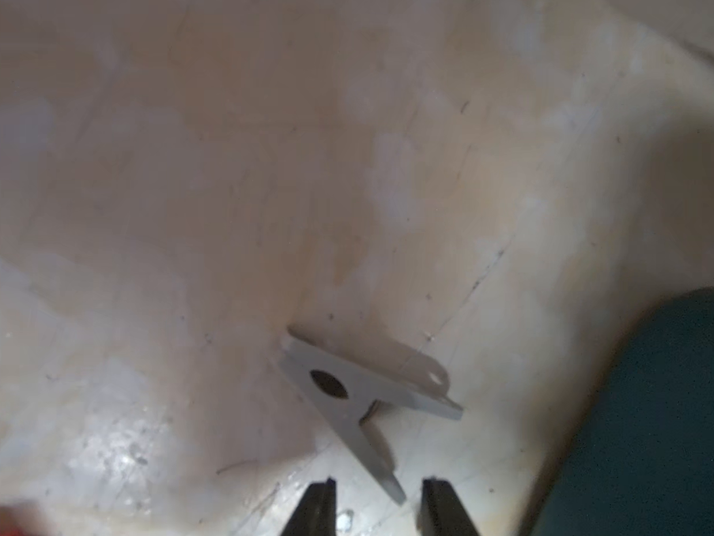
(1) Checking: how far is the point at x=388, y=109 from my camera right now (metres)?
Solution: around 0.106 m
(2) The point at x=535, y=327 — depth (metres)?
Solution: around 0.124 m
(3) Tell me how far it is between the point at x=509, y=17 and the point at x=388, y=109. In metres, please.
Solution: around 0.045 m
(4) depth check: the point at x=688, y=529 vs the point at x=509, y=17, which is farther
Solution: the point at x=509, y=17
